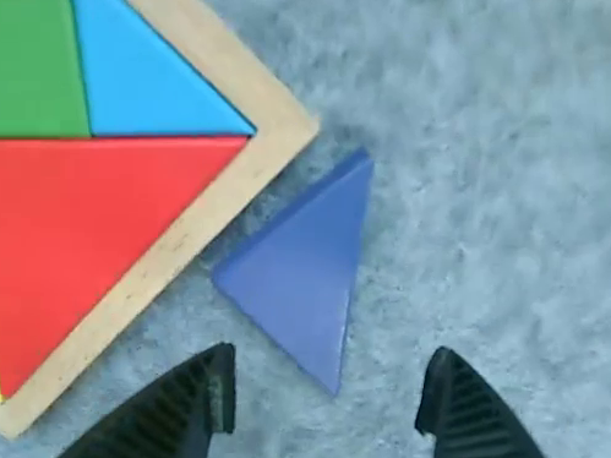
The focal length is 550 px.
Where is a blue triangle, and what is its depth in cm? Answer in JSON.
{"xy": [146, 91], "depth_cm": 11.6}
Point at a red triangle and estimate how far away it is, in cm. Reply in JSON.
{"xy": [53, 217], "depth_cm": 12.8}
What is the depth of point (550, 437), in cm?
16.1
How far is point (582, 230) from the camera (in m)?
0.136
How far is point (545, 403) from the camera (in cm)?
15.7
